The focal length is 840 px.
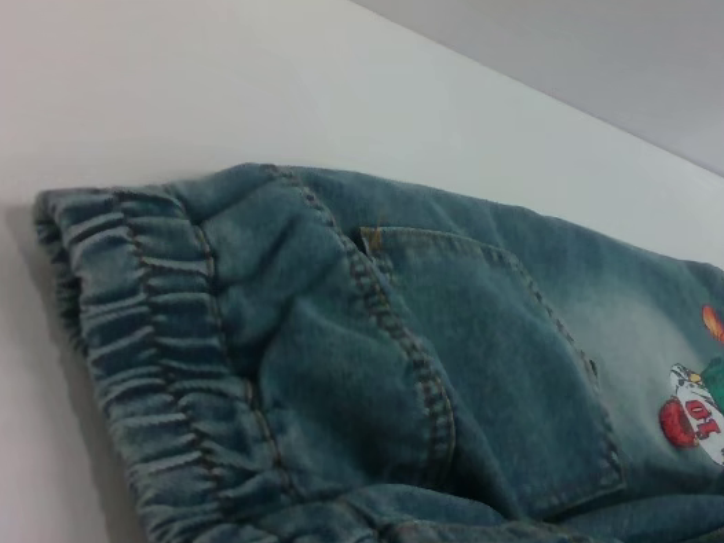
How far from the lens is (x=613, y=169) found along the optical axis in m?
0.589

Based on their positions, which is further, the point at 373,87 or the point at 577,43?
the point at 577,43

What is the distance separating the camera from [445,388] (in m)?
0.278

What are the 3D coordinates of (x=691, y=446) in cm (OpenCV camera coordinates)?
(17.1, 9.1, 43.8)

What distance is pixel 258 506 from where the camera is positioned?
22.2 cm

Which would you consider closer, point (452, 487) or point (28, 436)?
point (28, 436)

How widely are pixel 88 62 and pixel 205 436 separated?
0.488 ft

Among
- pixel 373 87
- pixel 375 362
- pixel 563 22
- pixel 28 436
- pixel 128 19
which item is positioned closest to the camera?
pixel 28 436

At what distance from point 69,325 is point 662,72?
1.558ft

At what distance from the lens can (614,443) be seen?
38.7cm

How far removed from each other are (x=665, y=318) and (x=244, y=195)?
0.314 meters

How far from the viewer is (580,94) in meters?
0.582

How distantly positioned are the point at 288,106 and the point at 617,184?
11.67 inches

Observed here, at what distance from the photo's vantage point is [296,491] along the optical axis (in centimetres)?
23.3

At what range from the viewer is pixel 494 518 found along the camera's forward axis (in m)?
0.264

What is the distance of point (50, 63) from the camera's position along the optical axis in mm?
286

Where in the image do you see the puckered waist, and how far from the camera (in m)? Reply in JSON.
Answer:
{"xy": [161, 382], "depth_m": 0.228}

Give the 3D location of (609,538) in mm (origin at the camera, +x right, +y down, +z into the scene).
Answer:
(75, 81, 255)
